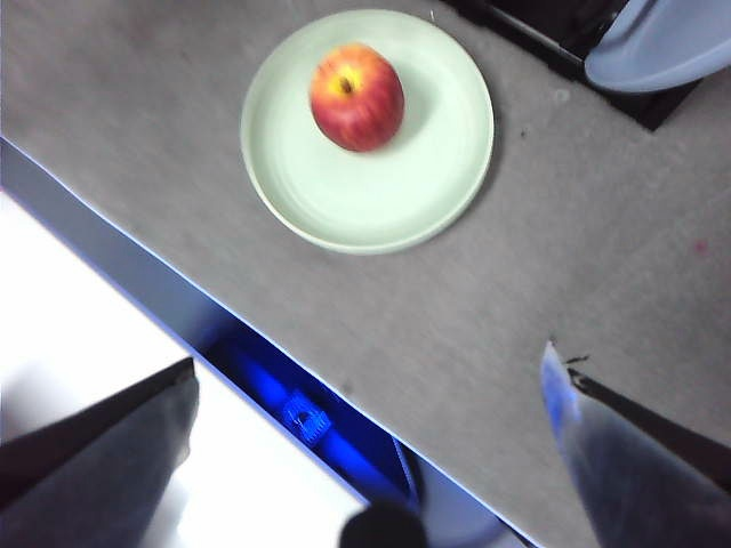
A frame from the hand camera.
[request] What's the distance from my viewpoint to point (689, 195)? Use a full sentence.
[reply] The distance from the camera to point (689, 195) is 40.0 cm.
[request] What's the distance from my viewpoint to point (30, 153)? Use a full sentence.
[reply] The distance from the camera to point (30, 153) is 46.1 cm.
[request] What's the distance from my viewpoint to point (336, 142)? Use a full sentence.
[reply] The distance from the camera to point (336, 142) is 39.2 cm.
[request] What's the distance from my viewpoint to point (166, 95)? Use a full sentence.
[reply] The distance from the camera to point (166, 95) is 45.9 cm.
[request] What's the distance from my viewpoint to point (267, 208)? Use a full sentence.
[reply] The distance from the camera to point (267, 208) is 43.4 cm.
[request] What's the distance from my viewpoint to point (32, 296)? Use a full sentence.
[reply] The distance from the camera to point (32, 296) is 43.1 cm.
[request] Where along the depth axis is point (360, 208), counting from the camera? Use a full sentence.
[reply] The range from the camera to point (360, 208) is 42.0 cm.
